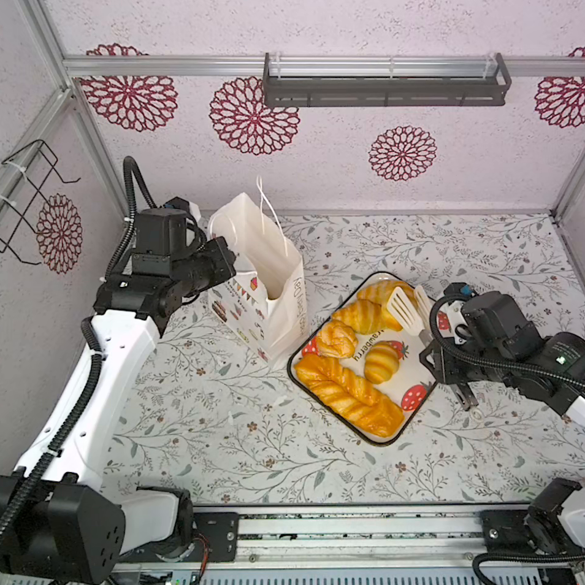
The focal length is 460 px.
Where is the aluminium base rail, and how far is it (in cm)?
(231, 546), 74.5 cm
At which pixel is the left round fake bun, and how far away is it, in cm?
(337, 339), 95.1 cm
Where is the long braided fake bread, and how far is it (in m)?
(351, 397), 0.880 m
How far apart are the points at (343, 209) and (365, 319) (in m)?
0.407
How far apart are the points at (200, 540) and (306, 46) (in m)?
0.927
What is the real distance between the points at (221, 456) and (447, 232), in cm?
76.5
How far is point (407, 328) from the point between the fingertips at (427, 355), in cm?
5.6
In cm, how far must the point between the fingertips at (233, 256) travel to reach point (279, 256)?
12.9
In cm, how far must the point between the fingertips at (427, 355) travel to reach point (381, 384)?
18.9
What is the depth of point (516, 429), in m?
0.875
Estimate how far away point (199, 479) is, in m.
0.818
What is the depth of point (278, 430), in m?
0.873
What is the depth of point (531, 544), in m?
0.738
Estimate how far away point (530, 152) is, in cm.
114.7
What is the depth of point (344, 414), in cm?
85.3
